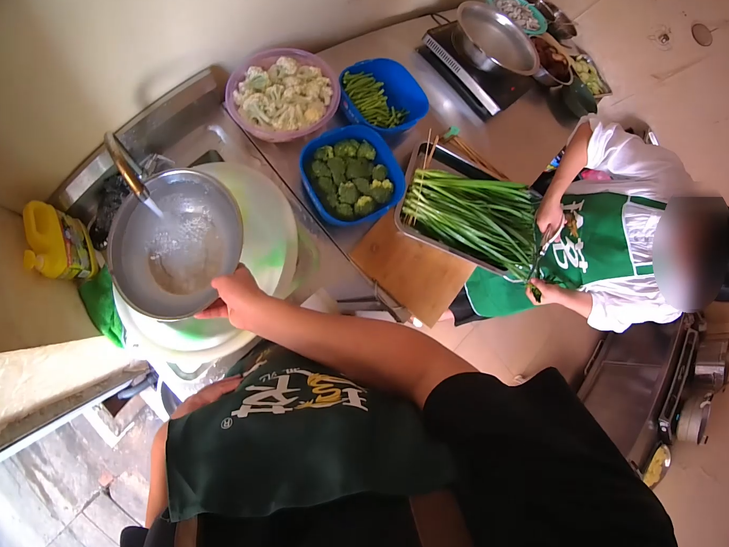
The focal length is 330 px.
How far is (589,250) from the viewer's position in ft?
2.234

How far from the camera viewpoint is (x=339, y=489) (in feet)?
0.577

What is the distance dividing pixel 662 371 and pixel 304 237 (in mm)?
2280

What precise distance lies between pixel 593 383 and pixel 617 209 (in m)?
2.170

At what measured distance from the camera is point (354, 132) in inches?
26.84

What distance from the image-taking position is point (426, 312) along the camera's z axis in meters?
0.773

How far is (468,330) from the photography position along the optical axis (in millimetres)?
1720

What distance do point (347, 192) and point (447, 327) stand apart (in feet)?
4.123

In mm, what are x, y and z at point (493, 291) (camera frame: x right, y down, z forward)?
(518, 76, 1239)

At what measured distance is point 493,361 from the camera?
179.0 centimetres

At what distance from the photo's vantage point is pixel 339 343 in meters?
0.384

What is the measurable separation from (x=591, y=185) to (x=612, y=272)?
0.791 feet

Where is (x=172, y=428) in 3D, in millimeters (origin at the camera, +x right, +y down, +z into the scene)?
(-194, 156, 260)

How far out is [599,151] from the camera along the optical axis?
1.993 ft

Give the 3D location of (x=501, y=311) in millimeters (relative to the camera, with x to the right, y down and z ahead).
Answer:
(558, 157, 1249)

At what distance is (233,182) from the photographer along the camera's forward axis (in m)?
0.683

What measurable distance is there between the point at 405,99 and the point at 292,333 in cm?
64.9

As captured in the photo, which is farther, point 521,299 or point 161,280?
point 521,299

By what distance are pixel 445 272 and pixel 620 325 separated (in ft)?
1.816
